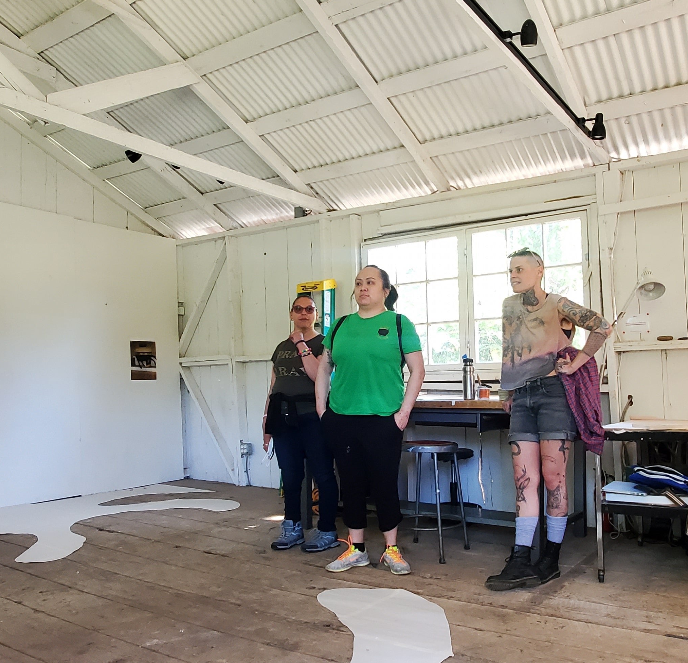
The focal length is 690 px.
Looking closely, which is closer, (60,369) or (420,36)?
(420,36)

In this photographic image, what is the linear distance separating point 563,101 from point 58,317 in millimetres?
4579

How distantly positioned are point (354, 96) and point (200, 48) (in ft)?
4.17

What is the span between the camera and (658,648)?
105 inches

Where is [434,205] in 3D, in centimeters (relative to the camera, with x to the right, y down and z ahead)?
(71, -102, 585)

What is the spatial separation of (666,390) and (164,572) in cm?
347

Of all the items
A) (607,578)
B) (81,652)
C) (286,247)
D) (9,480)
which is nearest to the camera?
(81,652)

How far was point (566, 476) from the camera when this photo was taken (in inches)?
150

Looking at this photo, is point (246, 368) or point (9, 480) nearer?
point (9, 480)

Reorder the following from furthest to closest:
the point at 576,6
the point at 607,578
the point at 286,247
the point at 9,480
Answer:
the point at 286,247 → the point at 9,480 → the point at 576,6 → the point at 607,578

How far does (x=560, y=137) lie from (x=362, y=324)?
2.33 meters

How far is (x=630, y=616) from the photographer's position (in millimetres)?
3057

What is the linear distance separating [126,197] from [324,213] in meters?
2.31

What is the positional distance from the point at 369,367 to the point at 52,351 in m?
3.82

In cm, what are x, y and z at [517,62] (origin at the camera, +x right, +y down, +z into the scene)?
(103, -163, 449)

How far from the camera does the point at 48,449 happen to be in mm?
6092

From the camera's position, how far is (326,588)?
3.37m

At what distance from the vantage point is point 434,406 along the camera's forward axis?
4.70 meters

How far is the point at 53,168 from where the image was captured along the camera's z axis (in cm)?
663

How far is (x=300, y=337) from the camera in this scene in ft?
14.6

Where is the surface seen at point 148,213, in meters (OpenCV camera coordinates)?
(-2.14, -1.28, 7.40)

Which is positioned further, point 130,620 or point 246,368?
point 246,368

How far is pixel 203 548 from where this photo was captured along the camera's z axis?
4.18 metres
